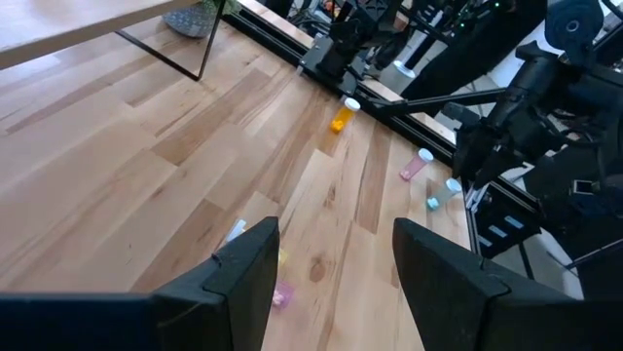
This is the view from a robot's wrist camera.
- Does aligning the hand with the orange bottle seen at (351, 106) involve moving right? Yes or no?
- yes
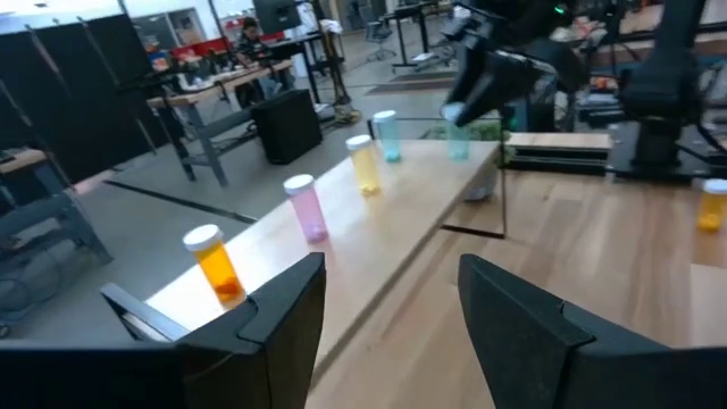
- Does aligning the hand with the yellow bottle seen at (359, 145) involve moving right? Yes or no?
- no
